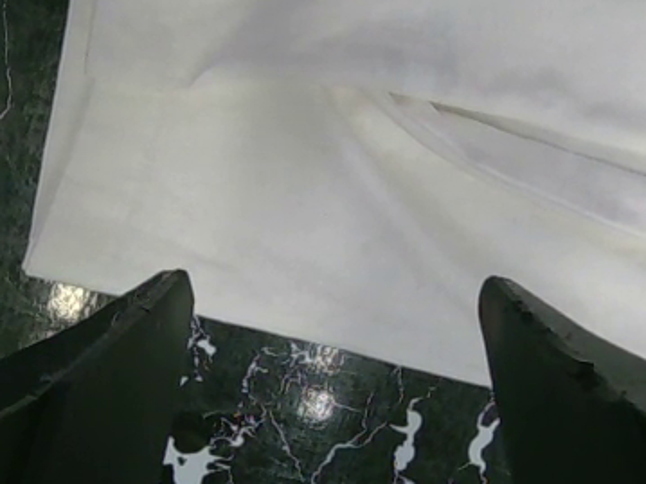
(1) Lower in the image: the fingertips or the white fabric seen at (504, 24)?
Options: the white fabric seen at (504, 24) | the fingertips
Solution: the fingertips
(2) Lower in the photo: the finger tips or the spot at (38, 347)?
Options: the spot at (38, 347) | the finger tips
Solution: the spot at (38, 347)
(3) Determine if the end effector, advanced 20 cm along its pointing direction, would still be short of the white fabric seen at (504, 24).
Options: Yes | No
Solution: No
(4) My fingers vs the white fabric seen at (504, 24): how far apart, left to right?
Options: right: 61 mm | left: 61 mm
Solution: right: 61 mm
